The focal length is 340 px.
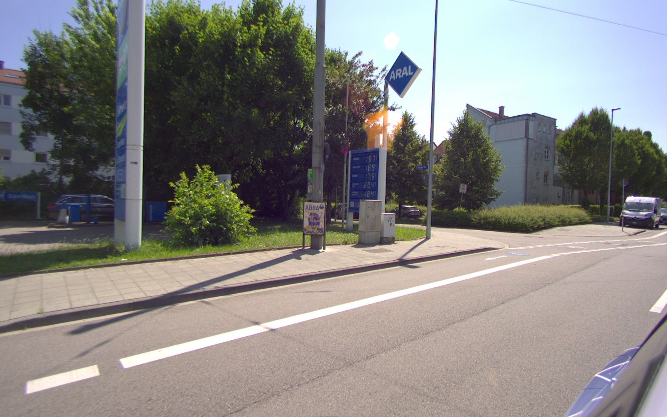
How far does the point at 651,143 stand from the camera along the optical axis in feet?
132

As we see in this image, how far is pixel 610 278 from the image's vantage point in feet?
23.8

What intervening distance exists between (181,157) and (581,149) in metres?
34.8

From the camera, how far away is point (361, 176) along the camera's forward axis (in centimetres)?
1466

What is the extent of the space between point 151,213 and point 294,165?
785 centimetres

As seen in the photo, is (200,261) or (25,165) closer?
(200,261)

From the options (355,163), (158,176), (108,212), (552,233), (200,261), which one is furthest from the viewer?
(158,176)

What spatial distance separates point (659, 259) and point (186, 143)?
59.2 ft

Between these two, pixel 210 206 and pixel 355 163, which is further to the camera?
pixel 355 163

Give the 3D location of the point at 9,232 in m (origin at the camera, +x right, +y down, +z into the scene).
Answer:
(-11.97, 1.03, 12.90)

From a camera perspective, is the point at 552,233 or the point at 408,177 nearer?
the point at 552,233

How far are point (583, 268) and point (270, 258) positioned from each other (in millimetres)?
7608

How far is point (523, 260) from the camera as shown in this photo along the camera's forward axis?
959cm

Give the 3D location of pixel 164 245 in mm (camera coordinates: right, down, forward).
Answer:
(-4276, 1017, 8950)

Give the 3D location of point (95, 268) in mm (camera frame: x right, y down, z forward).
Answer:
(-4378, 1156, 6447)

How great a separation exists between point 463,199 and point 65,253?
93.0ft

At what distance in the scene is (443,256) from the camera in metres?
10.0

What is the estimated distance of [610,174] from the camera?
32676 mm

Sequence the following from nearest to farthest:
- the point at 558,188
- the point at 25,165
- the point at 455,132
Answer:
the point at 455,132
the point at 25,165
the point at 558,188

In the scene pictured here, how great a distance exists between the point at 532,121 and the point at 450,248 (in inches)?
1349

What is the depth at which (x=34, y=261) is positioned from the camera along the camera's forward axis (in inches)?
264

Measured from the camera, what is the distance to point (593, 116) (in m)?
32.8

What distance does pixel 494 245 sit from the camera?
13065 millimetres
